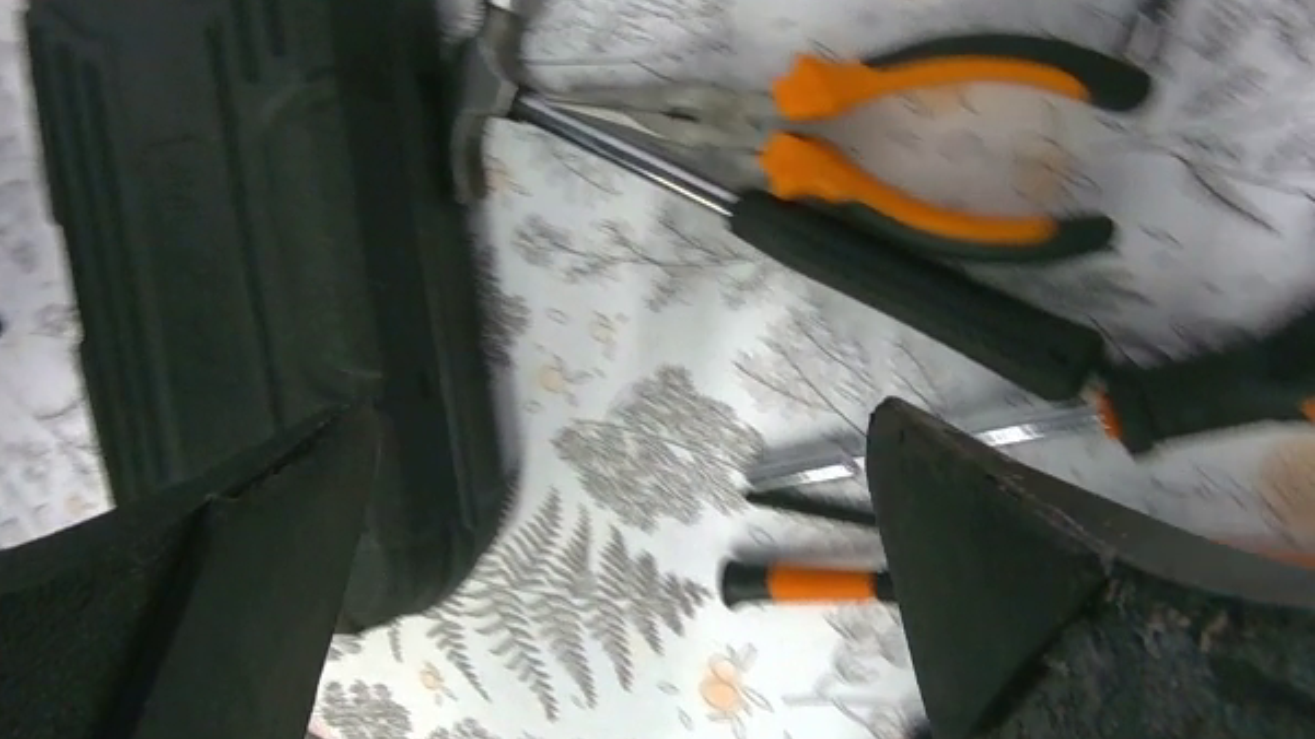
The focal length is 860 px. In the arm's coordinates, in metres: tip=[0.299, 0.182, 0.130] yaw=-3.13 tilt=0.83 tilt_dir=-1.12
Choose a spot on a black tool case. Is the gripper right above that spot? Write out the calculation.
Black tool case: pixel (233, 27)
Where the gripper would land: (797, 319)
Gap right in the image ≈ -0.150 m
Gap up in the image ≈ 0.088 m
Image right, in the arm's axes = (cos(yaw), sin(yaw)) = (cos(-3.13), sin(-3.13)) = (-1.000, -0.012)
Image up, in the arm's axes = (-sin(yaw), cos(yaw)) = (0.012, -1.000)
Move = gap right × image right + gap up × image up = -0.150 × (-1.000, -0.012) + 0.088 × (0.012, -1.000) = (0.151, -0.086) m
Target = tip + move = (0.299, 0.182) + (0.151, -0.086) = (0.450, 0.096) m
Length of the move = √(0.151² + (-0.086)²) = 0.174 m
Lined up (within 0.02 m)? 0.174 ≥ 0.02, so no
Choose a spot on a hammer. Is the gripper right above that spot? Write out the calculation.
Hammer: pixel (1036, 348)
Where the gripper would land: (797, 319)
Gap right in the image ≈ 0.066 m
Gap up in the image ≈ -0.002 m
Image right, in the arm's axes = (cos(yaw), sin(yaw)) = (cos(-3.13), sin(-3.13)) = (-1.000, -0.012)
Image up, in the arm's axes = (-sin(yaw), cos(yaw)) = (0.012, -1.000)
Move = gap right × image right + gap up × image up = 0.066 × (-1.000, -0.012) + (-0.002) × (0.012, -1.000) = (-0.066, 0.001) m
Target = tip + move = (0.299, 0.182) + (-0.066, 0.001) = (0.233, 0.183) m
Length of the move = √((-0.066)² + 0.001²) = 0.066 m
Lined up (within 0.02 m)? 0.066 ≥ 0.02, so no
